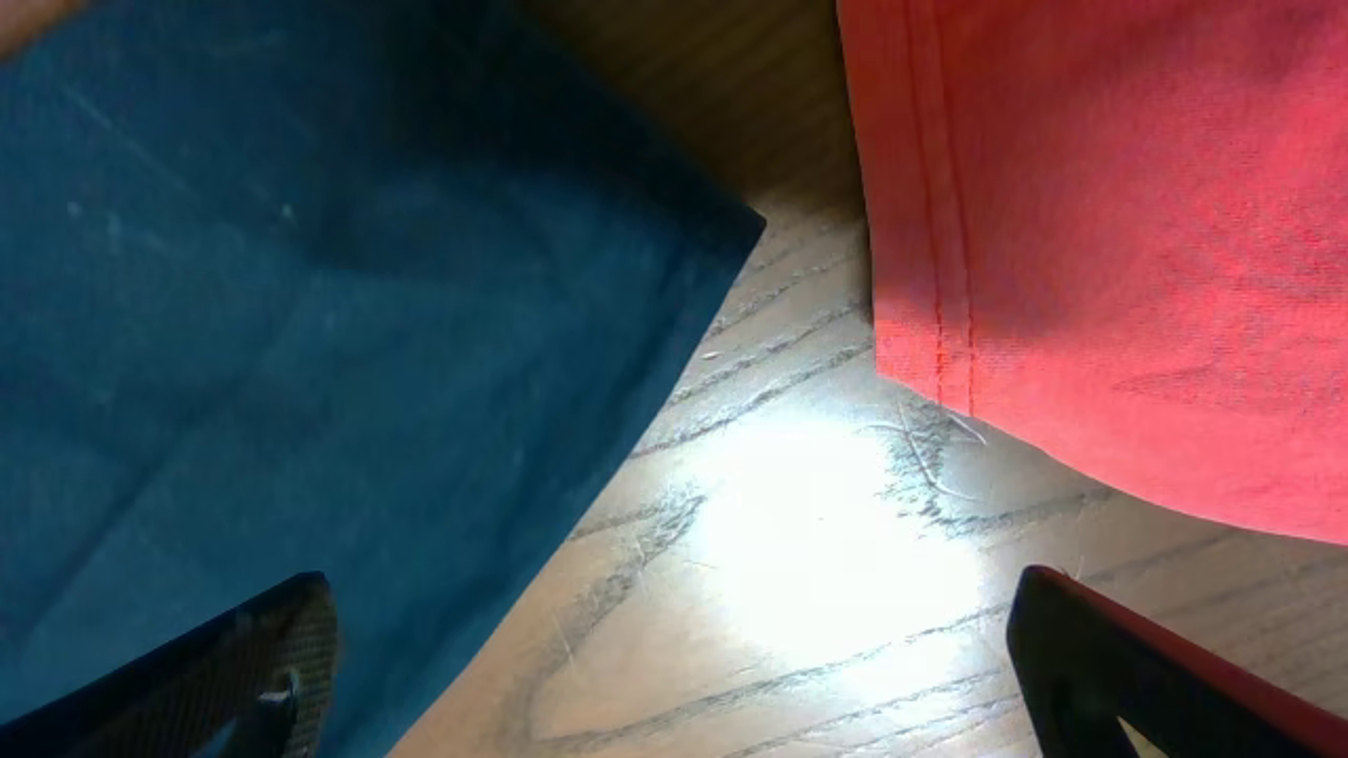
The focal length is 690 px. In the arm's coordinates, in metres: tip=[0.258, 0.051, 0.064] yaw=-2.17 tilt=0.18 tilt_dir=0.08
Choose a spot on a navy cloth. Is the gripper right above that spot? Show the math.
Navy cloth: at (371, 262)
Spot straight below the gripper: (705, 429)
Error right in the picture ≈ -0.083 m
Error up in the picture ≈ 0.040 m
Picture right, in the arm's axes = (cos(yaw), sin(yaw)) = (cos(-2.17), sin(-2.17)) = (-0.564, -0.826)
Picture up, in the arm's axes = (-sin(yaw), cos(yaw)) = (0.826, -0.564)
Move = error right · picture right + error up · picture up = -0.083 · (-0.564, -0.826) + 0.040 · (0.826, -0.564) = (0.080, 0.046) m
Goal = tip + move = (0.258, 0.051) + (0.080, 0.046) = (0.338, 0.097) m
Length of the move = √(0.080² + 0.046²) = 0.092 m
Lined up (within 0.02 m)? 0.092 ≥ 0.02, so no
